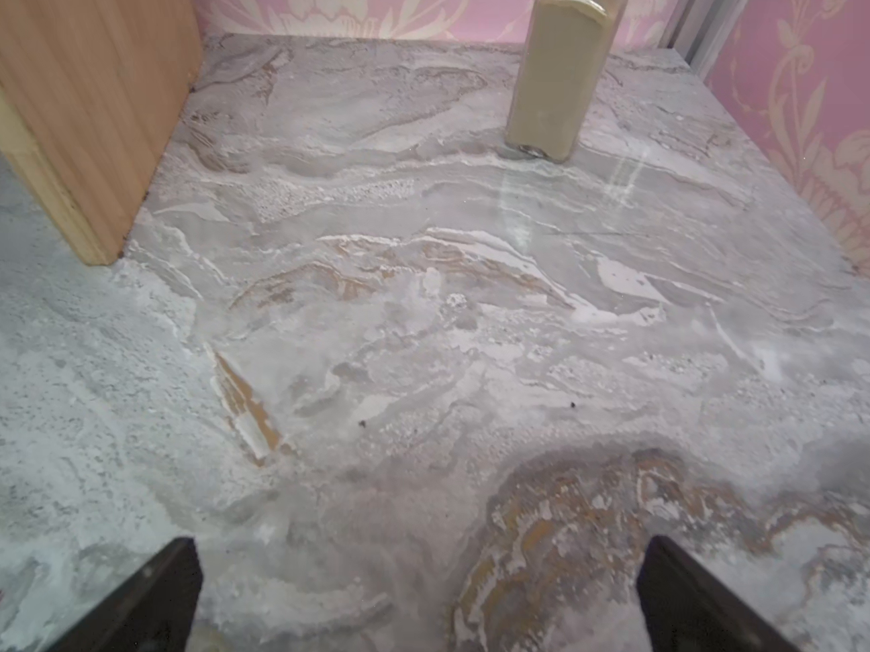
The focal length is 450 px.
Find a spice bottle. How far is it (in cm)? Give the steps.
Position in the image: (562, 49)
Edges: (529, 23), (611, 49)
Apparent size = √((611 - 529)² + (49 - 23)²) = 86 px
Real size ≈ 4.4 cm
Distance = focal length · real size / apparent size = 450 · 4.4 / 86 = 23.0 cm
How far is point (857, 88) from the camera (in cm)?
29.7
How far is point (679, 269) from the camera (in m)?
0.241
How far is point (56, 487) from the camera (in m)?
0.158
